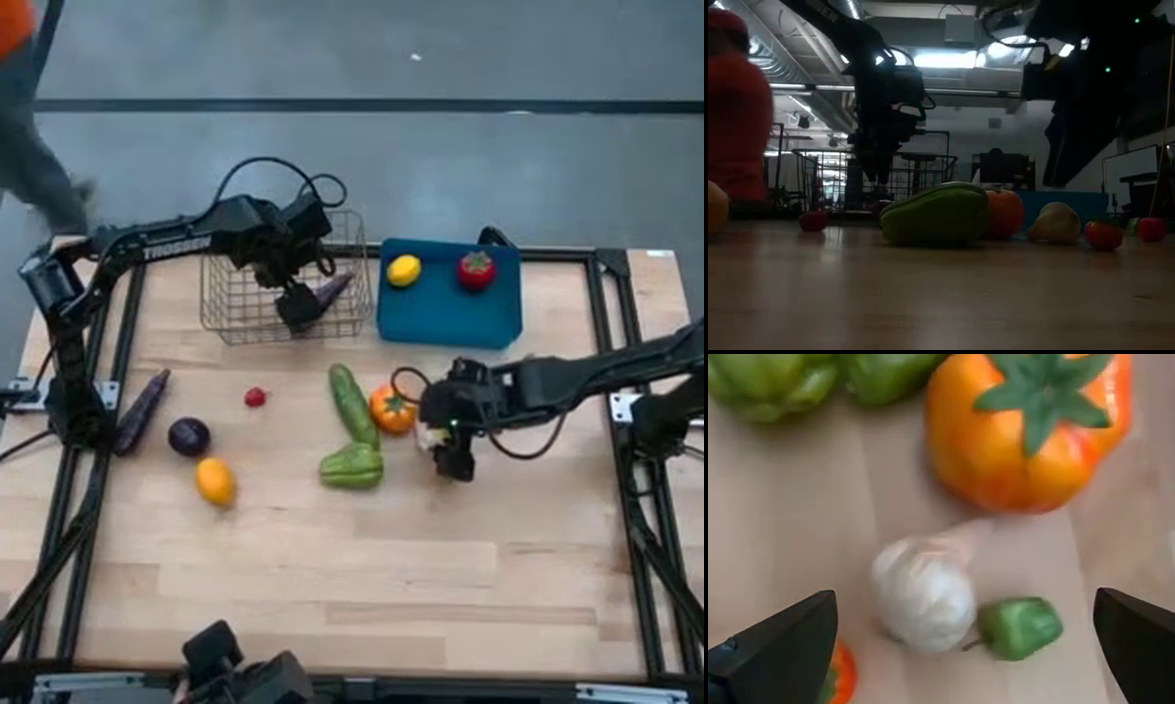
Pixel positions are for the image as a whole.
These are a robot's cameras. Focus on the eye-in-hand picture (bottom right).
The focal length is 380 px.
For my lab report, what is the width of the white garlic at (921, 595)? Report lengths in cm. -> 4.0 centimetres
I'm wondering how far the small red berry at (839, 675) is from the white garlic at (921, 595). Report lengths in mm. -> 49 millimetres
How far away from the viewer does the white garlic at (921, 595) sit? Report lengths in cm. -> 13.6 centimetres
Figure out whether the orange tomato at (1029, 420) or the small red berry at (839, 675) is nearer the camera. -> The orange tomato
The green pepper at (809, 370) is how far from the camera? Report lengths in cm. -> 14.6 centimetres
